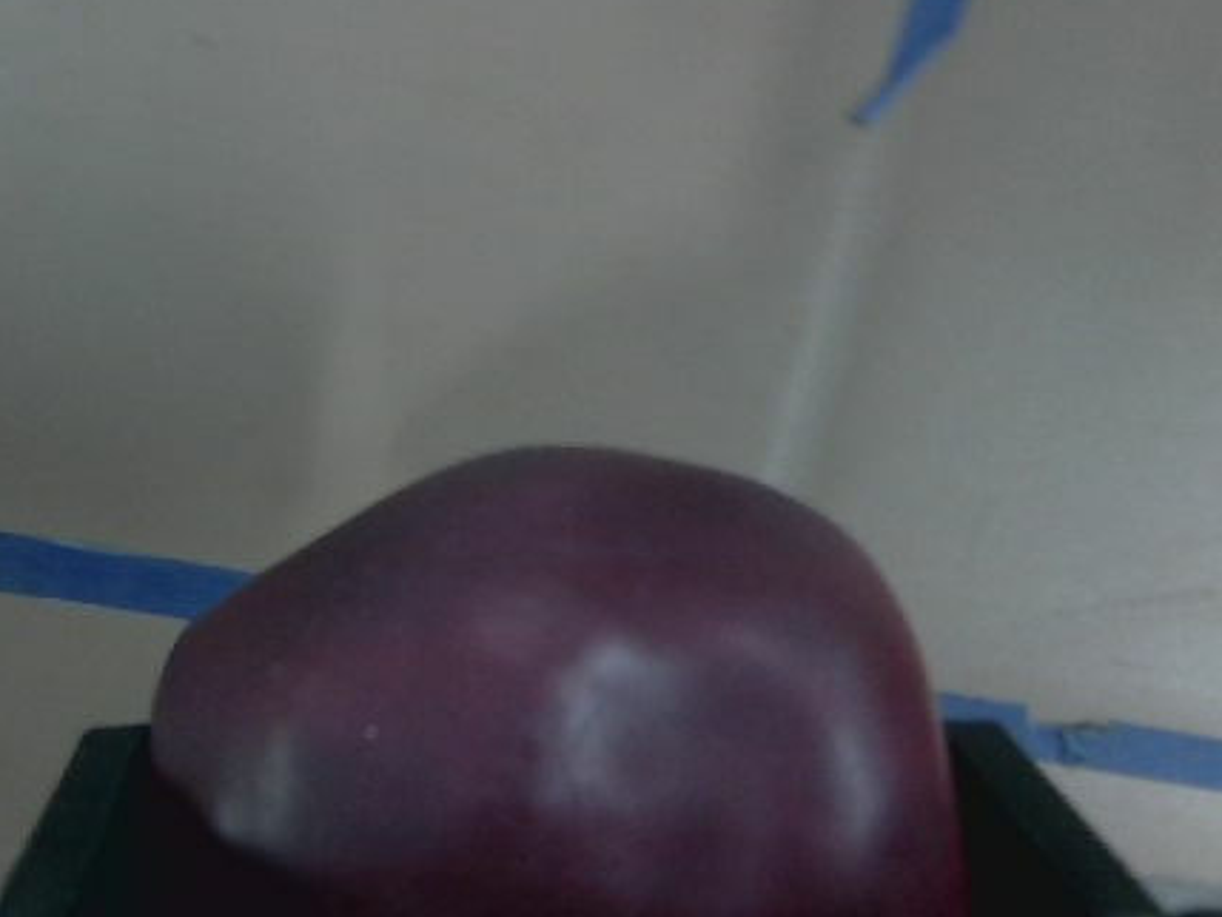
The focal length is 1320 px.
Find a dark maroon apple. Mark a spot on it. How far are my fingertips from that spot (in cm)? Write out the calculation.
Where the fingertips would meet: pixel (534, 758), depth ≈ 16.0 cm
Dark maroon apple: pixel (579, 704), depth ≈ 14.2 cm
Ahead = object depth - fingertip depth = 14.2 - 16.0 = -1.8 cm
Right of the fingertips ≈ 0.3 cm
Down from the fingertips ≈ -1.2 cm
Straight-line distance = sqrt(ahead^2 + right^2 + down^2) = sqrt((-1.8)^2 + 0.3^2 + (-1.2)^2) = 2.2 cm
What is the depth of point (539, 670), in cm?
14.2
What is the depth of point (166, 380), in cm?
21.3
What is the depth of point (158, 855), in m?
0.144
